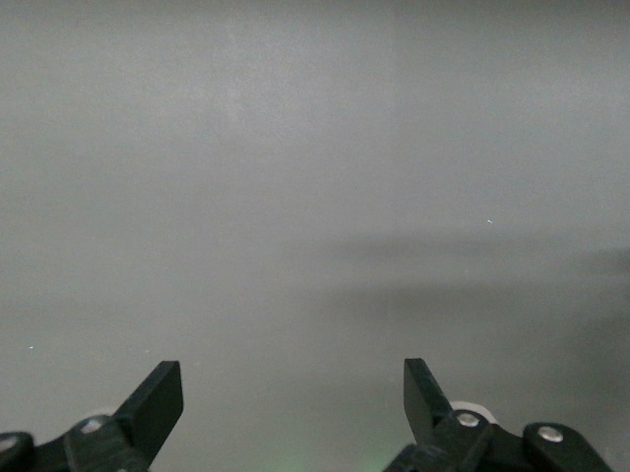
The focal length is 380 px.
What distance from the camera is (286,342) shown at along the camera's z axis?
0.58 m

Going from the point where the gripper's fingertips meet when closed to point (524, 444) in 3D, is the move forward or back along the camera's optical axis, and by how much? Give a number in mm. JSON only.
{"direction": "back", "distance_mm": 64}

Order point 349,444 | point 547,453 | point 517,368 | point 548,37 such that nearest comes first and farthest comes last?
1. point 547,453
2. point 548,37
3. point 517,368
4. point 349,444

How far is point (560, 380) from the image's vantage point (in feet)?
1.92

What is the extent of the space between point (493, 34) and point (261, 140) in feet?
1.07

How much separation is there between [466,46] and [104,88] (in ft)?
1.57

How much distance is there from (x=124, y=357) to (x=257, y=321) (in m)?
0.23

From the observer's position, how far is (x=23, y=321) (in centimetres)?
59.1

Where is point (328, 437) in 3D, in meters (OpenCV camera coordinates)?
(0.017, 0.323, 0.622)

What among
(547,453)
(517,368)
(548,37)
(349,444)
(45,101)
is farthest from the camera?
(349,444)

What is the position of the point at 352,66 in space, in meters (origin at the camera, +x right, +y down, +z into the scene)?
(0.045, -0.226, 0.493)

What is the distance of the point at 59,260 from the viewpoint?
0.57 meters

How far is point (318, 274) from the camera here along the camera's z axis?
55.9cm

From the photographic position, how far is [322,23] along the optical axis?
1.584 feet

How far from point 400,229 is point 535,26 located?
12.08 inches

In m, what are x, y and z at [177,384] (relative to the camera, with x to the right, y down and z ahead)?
(-0.055, 0.056, 0.147)

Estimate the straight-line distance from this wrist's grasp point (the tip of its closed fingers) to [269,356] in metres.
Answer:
0.45

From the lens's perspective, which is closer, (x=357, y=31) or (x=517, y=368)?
(x=357, y=31)

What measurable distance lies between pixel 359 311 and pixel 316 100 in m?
0.30

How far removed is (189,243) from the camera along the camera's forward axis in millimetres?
554

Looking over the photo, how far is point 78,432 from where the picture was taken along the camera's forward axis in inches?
4.05

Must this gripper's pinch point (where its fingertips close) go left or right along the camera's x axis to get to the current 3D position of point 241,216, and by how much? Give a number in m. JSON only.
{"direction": "left", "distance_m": 0.098}

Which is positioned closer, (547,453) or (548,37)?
(547,453)

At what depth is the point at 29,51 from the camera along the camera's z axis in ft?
1.65

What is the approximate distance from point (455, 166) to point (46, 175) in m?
0.57

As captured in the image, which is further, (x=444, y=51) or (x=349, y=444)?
(x=349, y=444)

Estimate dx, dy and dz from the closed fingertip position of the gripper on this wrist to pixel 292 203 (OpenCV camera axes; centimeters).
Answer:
(-2.5, -11.4, 37.2)
